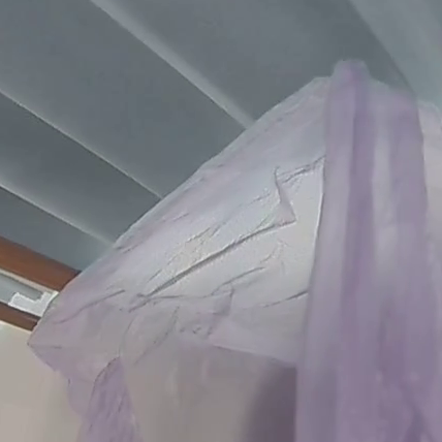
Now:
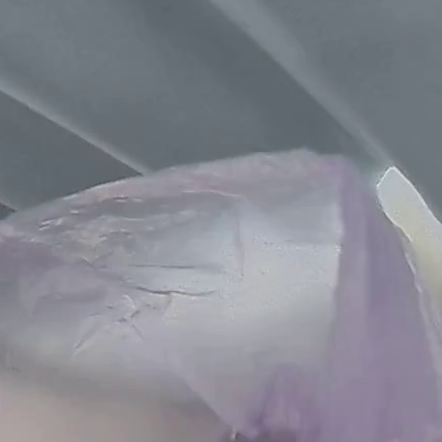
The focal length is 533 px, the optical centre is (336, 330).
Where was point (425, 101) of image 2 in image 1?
out of view
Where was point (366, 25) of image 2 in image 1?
out of view
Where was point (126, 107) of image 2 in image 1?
[196, 14]
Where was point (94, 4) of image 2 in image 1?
out of view
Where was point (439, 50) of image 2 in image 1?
out of view
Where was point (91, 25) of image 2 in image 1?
out of view
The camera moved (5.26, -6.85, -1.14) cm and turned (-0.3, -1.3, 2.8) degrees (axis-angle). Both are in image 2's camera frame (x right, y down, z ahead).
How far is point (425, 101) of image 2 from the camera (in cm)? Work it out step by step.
Match in image 1: out of view, so can't triangulate
Depth: about 35.8 cm
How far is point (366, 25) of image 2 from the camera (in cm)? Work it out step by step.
Match in image 1: out of view, so can't triangulate
Depth: about 30.2 cm
